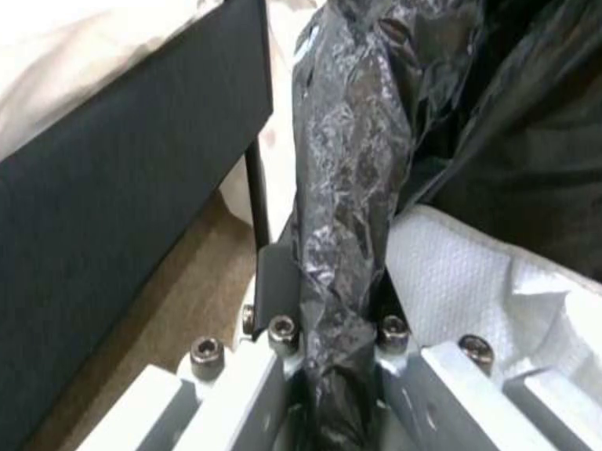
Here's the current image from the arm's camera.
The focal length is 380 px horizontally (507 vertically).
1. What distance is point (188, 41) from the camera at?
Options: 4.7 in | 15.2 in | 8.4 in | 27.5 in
15.2 in
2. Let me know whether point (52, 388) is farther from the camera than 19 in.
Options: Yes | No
No
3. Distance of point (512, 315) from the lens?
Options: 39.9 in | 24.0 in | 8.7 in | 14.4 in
8.7 in
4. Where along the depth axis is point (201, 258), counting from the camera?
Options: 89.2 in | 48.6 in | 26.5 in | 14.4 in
26.5 in
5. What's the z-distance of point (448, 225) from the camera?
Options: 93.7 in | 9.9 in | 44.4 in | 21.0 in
9.9 in
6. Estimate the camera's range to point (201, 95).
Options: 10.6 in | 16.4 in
16.4 in
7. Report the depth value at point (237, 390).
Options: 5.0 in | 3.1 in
3.1 in
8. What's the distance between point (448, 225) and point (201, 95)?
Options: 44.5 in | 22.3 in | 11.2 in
11.2 in
